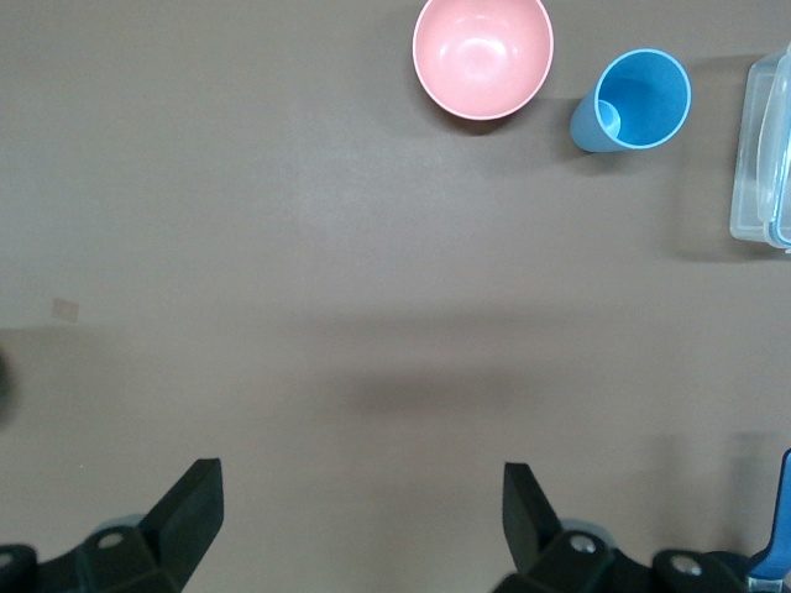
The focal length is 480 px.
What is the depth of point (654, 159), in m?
0.522
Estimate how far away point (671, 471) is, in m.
0.570
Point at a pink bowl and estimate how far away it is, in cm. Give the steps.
Position in the image: (482, 52)
Opposite edges: (413, 59), (550, 59)
Apparent size = 550 - 413 = 137 px
True size: about 13.3 cm
Depth = focal length * true size / apparent size = 480 * 13.3 / 137 = 46.6 cm
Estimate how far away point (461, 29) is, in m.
0.490
